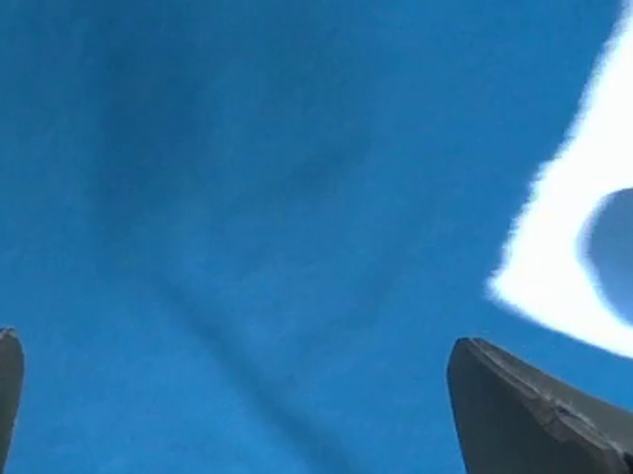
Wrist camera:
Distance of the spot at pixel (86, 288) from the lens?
22.3 cm
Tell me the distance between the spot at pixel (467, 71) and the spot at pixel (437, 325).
8.8 cm
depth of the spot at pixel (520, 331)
27.6 cm
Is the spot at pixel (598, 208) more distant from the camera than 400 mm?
No
